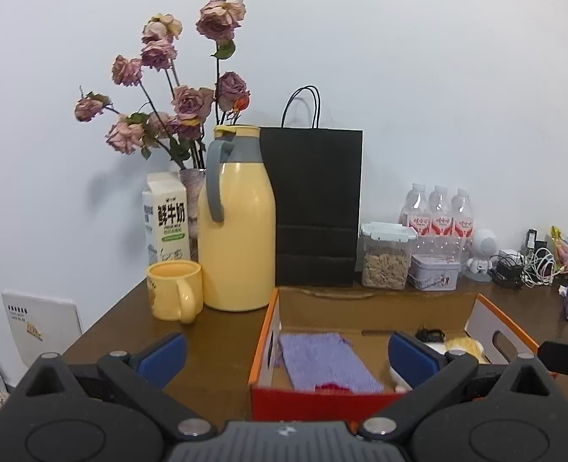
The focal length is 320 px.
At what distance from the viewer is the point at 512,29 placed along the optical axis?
0.61 m

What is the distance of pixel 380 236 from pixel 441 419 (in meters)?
0.59

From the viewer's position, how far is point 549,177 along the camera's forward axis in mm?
691

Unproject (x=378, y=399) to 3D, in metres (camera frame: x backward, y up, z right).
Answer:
(-0.226, -0.138, 0.078)

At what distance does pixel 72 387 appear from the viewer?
6.4 cm

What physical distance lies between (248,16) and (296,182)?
1.492 ft

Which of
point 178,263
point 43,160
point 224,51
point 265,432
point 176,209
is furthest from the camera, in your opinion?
point 43,160

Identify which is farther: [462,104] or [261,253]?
[462,104]

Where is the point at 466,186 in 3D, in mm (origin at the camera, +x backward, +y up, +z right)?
(-718, 123, 468)

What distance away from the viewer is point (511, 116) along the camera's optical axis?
66.9 cm

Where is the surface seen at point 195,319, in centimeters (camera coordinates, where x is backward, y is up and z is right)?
(-49.0, -14.3, -14.6)

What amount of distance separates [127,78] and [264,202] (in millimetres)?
370

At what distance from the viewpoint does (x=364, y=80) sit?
681 millimetres

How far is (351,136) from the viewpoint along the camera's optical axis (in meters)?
0.60

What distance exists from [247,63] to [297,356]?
0.65 meters

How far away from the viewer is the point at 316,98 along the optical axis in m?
0.68

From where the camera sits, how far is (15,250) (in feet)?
2.62

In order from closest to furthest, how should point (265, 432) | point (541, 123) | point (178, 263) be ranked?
point (265, 432) < point (178, 263) < point (541, 123)

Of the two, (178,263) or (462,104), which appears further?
(462,104)

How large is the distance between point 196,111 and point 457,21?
72.6cm

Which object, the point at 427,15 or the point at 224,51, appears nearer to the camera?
the point at 224,51

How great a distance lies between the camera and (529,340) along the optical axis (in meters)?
0.28

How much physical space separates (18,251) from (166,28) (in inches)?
34.37
